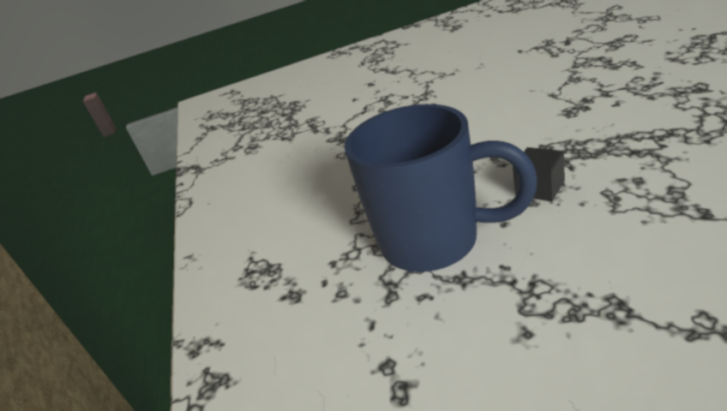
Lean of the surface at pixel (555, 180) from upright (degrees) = 0 degrees
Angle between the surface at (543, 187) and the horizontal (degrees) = 90 degrees
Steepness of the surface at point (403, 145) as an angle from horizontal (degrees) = 88 degrees
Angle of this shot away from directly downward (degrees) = 56 degrees
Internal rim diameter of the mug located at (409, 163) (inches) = 2.7 inches
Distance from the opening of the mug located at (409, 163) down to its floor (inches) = 3.0 inches
